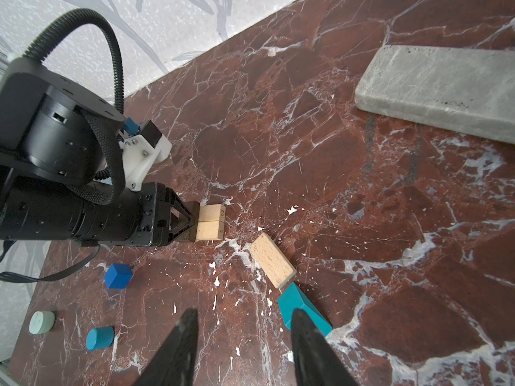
Lining my fingers up with the blue cube at pixel column 119, row 274 takes a sideways move of 21.2 cm to the left.
In the pointing direction, the distance still to close between the jaws and the blue cube at pixel column 119, row 274 is 22.5 cm.
